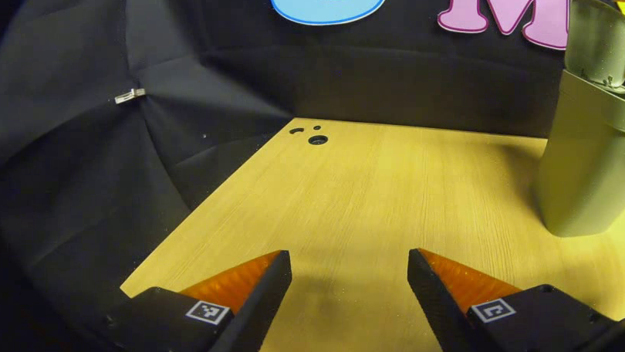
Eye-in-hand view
I'm wondering how far point [189, 40] is from point [302, 123]. Give it in millimetres. 485 mm.
Which of these is closer to the viewer: point [467, 297] or point [188, 55]? Point [467, 297].
How far does point [189, 40] lie from the point of view of this shot in millimetres? 581 mm.
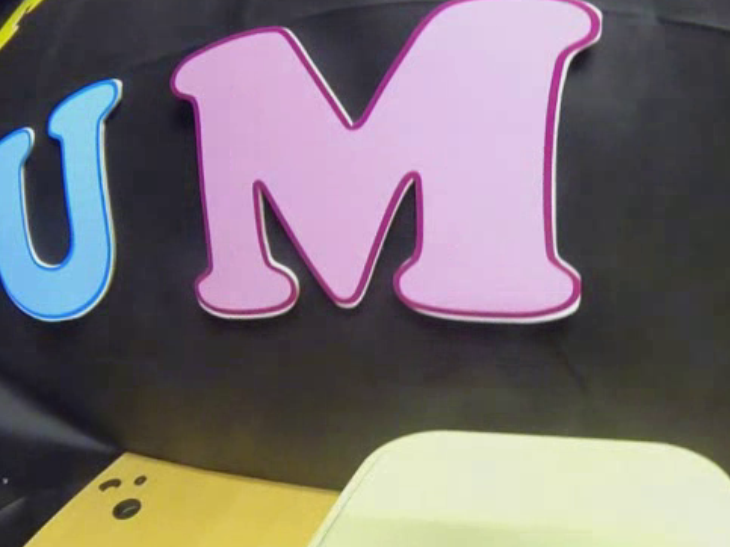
I'm wondering how far point [712, 304] is from point [283, 479]. Give it in millimetres. 574 mm.
Which of these is closer to the viewer: point [227, 458] or point [612, 316]? Point [612, 316].
How far does point [360, 345] lie from the point of view of this shot in millimetres? 440 mm.
